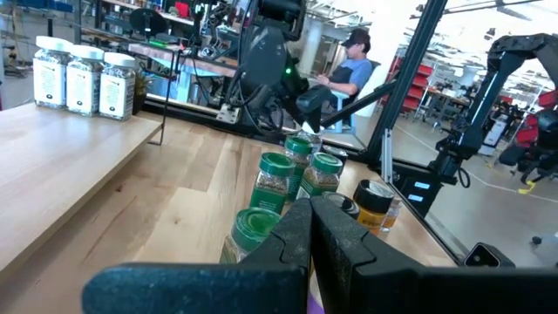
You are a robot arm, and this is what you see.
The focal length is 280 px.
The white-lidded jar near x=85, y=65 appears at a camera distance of 44.7 cm.
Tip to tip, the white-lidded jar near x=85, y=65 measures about 11.1 cm.
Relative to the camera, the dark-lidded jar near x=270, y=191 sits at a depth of 35.3 cm.
